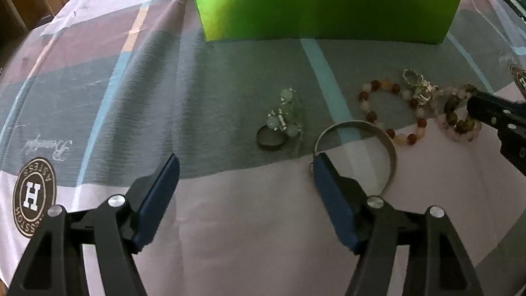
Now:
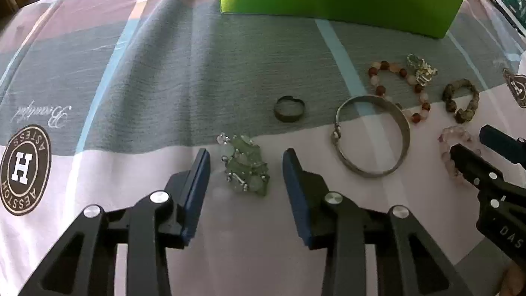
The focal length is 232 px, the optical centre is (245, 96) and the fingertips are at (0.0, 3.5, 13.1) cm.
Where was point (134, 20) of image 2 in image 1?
[126, 53]
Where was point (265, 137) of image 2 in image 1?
[242, 171]
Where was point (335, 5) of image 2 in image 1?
[322, 22]
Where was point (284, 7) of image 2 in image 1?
[268, 30]
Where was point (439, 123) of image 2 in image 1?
[436, 142]
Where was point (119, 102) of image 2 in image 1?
[110, 139]
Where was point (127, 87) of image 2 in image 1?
[116, 125]
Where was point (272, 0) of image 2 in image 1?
[256, 24]
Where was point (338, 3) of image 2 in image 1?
[326, 19]
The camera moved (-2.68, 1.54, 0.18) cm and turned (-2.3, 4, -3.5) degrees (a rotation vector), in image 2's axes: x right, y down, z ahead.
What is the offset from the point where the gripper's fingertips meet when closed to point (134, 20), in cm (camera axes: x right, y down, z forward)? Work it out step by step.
Match in image 1: (126, 53)
Lens distortion: large, but it mostly cancels out here
Without the rotation = (126, 53) rotated by (2.3, -4, 3.5) degrees = (107, 33)
Disparity in x = 107 − 134 = -27 px
Pixels from centre = 107 − 245 = -138 px
Depth = (focal length × move right − pixels from centre × move ahead) ÷ disparity = (232 × (-2.68) − (-138) × 0.18) ÷ (-27) = (-621.76 − (-24.84)) ÷ (-27) = -596.92 ÷ (-27) = 22.1 cm
Right of the camera ≈ -12.1 cm
Down from the camera ≈ -8.3 cm
From the fingertips = (right, down, depth) − fingertips = (-12.1, -8.3, 22.1) − (0.0, 3.5, 13.1) = (-12.1, -11.8, 9.0) cm
Would closing now pinch that exact spot? no
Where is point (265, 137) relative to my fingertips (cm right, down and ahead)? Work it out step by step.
Match in image 1: (242, 171)
Lens distortion: small
Without the rotation = (242, 171) rotated by (2.3, -4, 3.5) degrees = (222, 160)
Disparity in x = 222 − 265 = -43 px
Pixels from centre = 222 − 245 = -23 px
Depth = (focal length × move right − pixels from centre × move ahead) ÷ disparity = (232 × (-2.68) − (-23) × 0.18) ÷ (-43) = (-621.76 − (-4.14)) ÷ (-43) = -617.62 ÷ (-43) = 14.4 cm
Right of the camera = (x − centre x) × depth ÷ focal length = (265 − 245) × 14.4 ÷ 232 = 1.2 cm
Down from the camera = (y − centre y) × depth ÷ focal length = (137 − 96) × 14.4 ÷ 232 = 2.5 cm
From the fingertips = (right, down, depth) − fingertips = (1.2, 2.5, 14.4) − (0.0, 3.5, 13.1) = (1.2, -1.0, 1.3) cm
Would closing now pinch that exact spot? no
